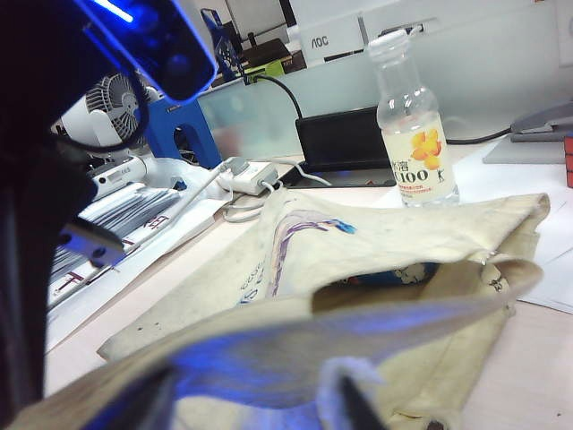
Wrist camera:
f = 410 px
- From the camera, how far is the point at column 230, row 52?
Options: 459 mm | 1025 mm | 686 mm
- 1025 mm
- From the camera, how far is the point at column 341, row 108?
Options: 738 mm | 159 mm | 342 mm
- 738 mm
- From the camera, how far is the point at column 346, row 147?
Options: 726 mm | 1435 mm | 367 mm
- 726 mm
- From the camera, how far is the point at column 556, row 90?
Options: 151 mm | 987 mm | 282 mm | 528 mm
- 528 mm
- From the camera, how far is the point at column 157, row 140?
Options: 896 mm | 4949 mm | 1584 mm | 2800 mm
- 896 mm
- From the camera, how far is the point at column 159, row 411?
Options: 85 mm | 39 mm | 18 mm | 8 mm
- 85 mm
